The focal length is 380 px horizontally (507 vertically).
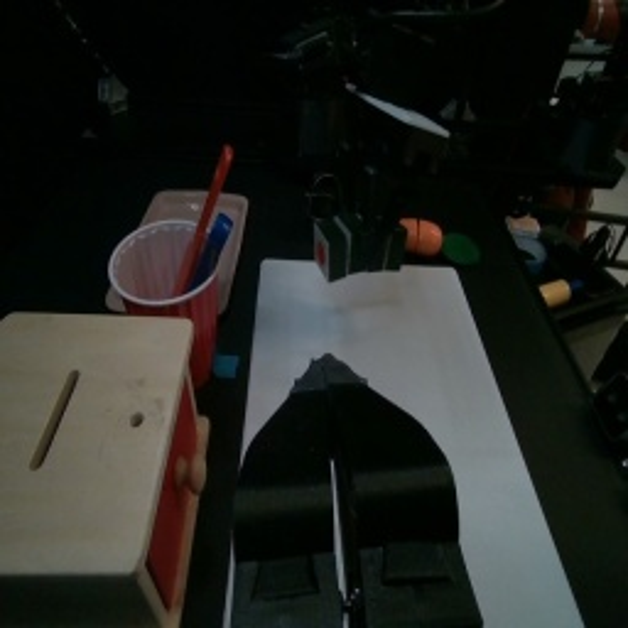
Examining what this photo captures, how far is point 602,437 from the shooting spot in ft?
1.174

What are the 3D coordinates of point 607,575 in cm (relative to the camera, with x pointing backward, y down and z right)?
(-28.6, 14.8, 22.2)

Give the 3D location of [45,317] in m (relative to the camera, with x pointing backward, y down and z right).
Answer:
(-0.273, 0.001, -0.197)

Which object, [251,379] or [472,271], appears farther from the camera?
[472,271]

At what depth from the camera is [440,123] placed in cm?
78.5

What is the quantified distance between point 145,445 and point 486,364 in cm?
33.9

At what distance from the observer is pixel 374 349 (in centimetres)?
41.0

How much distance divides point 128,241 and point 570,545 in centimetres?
41.3

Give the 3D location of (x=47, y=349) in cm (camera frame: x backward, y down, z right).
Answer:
(-25.7, 1.8, -18.4)

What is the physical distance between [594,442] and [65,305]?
567mm

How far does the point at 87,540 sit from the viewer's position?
7.44 inches

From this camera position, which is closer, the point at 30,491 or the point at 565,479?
the point at 30,491

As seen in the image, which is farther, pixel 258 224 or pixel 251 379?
pixel 258 224

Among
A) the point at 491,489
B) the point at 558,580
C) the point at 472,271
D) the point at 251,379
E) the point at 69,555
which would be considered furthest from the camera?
the point at 472,271

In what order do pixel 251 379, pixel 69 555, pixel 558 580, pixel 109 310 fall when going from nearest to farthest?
pixel 69 555 → pixel 558 580 → pixel 251 379 → pixel 109 310

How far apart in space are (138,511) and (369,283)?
33.8 cm

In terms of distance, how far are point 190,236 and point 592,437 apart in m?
0.408

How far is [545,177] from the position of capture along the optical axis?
687 mm

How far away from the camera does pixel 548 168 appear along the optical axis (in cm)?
69.2

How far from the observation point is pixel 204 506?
304 mm

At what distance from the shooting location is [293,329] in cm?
42.2

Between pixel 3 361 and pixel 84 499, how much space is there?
0.110 meters

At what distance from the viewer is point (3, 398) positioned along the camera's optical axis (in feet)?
0.764
